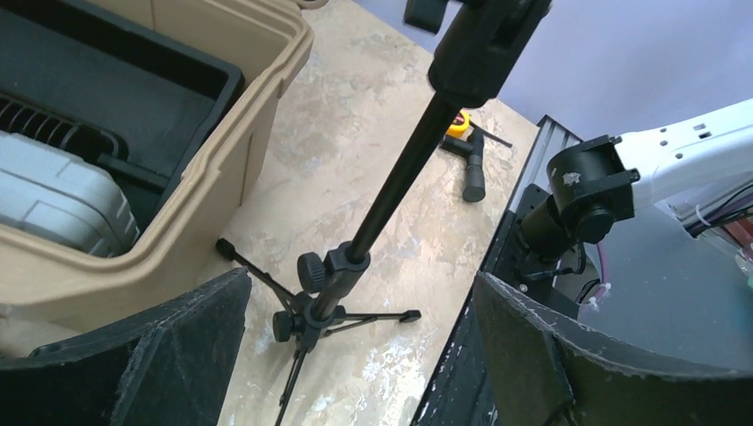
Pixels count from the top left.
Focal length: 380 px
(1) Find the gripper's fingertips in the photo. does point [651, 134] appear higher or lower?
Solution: Higher.
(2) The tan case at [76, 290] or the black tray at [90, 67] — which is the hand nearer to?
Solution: The tan case.
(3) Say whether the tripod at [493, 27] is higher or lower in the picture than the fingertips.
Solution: Higher.
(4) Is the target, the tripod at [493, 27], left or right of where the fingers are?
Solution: Right.
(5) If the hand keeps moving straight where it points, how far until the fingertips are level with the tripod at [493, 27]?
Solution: Approx. 19 mm.
